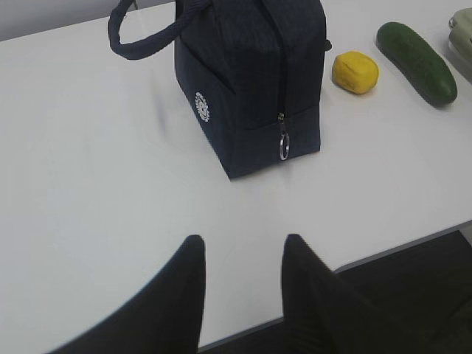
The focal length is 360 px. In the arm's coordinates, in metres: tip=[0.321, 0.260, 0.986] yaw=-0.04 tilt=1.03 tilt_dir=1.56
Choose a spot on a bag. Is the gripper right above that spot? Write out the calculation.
Bag: pixel (249, 55)
Spot straight below the gripper: below the picture
Error right in the picture ≈ 0.004 m
Error up in the picture ≈ 0.242 m
Picture right, in the arm's axes = (cos(yaw), sin(yaw)) = (cos(-0.04), sin(-0.04)) = (0.999, -0.040)
Picture up, in the arm's axes = (-sin(yaw), cos(yaw)) = (0.040, 0.999)
Move = error right × picture right + error up × picture up = 0.004 × (0.999, -0.040) + 0.242 × (0.040, 0.999) = (0.014, 0.242) m
Target = tip + move = (0.321, 0.260) + (0.014, 0.242) = (0.335, 0.502) m
Length of the move = √(0.014² + 0.242²) = 0.242 m
Lined up (within 0.02 m)? 0.242 ≥ 0.02, so no
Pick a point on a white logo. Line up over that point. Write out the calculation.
White logo: pixel (200, 102)
Spot straight below the gripper: below the picture
Error right in the picture ≈ -0.058 m
Error up in the picture ≈ 0.296 m
Picture right, in the arm's axes = (cos(yaw), sin(yaw)) = (cos(-0.04), sin(-0.04)) = (0.999, -0.040)
Picture up, in the arm's axes = (-sin(yaw), cos(yaw)) = (0.040, 0.999)
Move = error right × picture right + error up × picture up = -0.058 × (0.999, -0.040) + 0.296 × (0.040, 0.999) = (-0.046, 0.298) m
Target = tip + move = (0.321, 0.260) + (-0.046, 0.298) = (0.275, 0.558) m
Length of the move = √((-0.046)² + 0.298²) = 0.302 m
Lined up already (within 0.02 m)? 0.302 ≥ 0.02, so no
